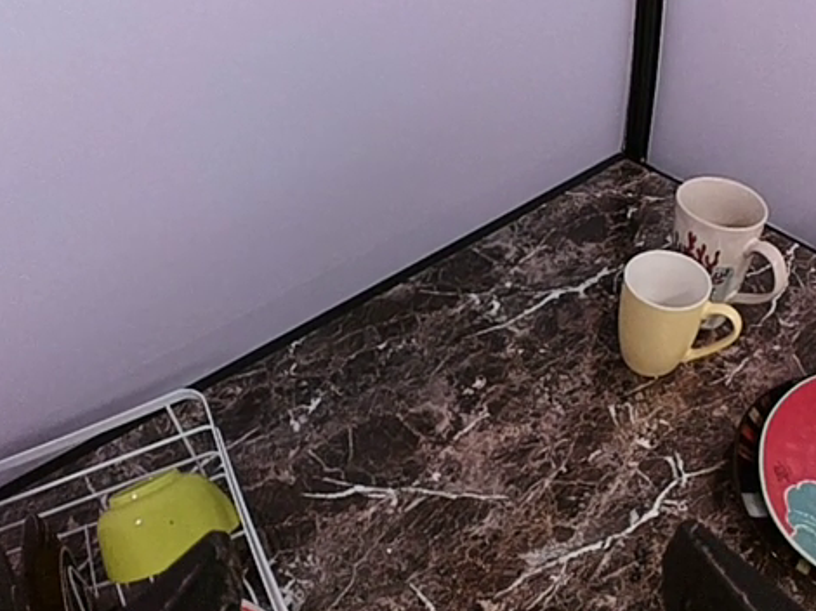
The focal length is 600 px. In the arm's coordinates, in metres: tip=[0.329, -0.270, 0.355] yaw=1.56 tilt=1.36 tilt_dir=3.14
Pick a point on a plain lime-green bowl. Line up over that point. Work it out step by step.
Plain lime-green bowl: pixel (155, 521)
Where the gripper would land: below the picture
Error right in the picture ≈ -0.198 m
Error up in the picture ≈ 0.116 m
Picture right, in the arm's axes = (cos(yaw), sin(yaw)) = (cos(1.56), sin(1.56)) = (0.011, 1.000)
Picture up, in the arm's axes = (-sin(yaw), cos(yaw)) = (-1.000, 0.011)
Move = error right * picture right + error up * picture up = -0.198 * (0.011, 1.000) + 0.116 * (-1.000, 0.011) = (-0.118, -0.197) m
Goal = tip + move = (0.329, -0.270) + (-0.118, -0.197) = (0.211, -0.467) m
Distance to move = sqrt((-0.118)^2 + (-0.197)^2) = 0.230 m
Already lined up (within 0.02 m)? 0.230 >= 0.02, so no
